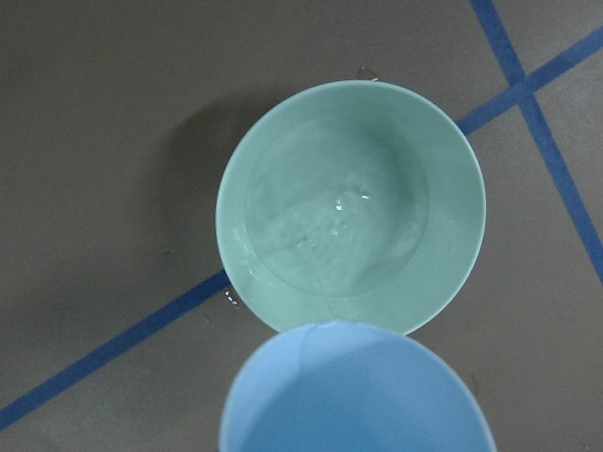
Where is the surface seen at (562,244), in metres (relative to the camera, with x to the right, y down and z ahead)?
(0.150, 0.012, 0.251)

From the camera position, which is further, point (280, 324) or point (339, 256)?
point (339, 256)

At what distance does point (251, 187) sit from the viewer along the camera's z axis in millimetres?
214

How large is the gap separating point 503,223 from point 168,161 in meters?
0.185

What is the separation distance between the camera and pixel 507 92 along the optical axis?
0.229m

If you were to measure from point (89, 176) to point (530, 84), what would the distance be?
23.3cm

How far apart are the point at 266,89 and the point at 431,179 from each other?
94 millimetres

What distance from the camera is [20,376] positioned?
0.769 feet

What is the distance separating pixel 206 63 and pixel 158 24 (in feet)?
0.091

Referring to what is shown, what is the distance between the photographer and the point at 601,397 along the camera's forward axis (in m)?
0.276

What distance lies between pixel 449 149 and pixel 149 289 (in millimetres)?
167

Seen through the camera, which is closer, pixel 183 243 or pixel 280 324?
pixel 280 324

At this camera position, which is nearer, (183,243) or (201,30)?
(201,30)

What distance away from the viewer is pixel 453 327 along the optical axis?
25.5 cm

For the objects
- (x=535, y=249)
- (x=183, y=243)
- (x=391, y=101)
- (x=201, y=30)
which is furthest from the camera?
(x=535, y=249)

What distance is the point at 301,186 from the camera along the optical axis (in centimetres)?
22.3

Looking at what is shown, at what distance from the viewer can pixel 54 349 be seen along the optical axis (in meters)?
0.233

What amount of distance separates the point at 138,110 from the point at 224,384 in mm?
155

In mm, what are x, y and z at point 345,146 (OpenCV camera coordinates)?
(22, -39, 220)

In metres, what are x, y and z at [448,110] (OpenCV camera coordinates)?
(0.077, -0.060, 0.228)

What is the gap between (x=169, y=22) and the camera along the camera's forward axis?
0.673 feet

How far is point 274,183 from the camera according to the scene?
0.220 meters

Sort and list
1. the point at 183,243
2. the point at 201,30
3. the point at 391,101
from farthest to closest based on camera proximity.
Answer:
the point at 183,243 > the point at 201,30 > the point at 391,101
